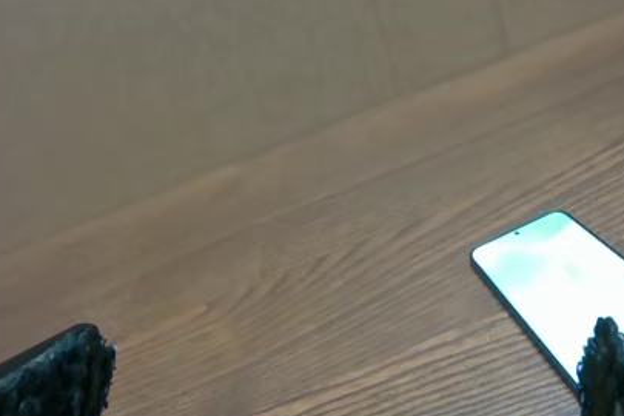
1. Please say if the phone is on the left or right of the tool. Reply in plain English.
Right, no doubt.
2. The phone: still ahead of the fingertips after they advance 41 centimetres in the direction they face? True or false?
False
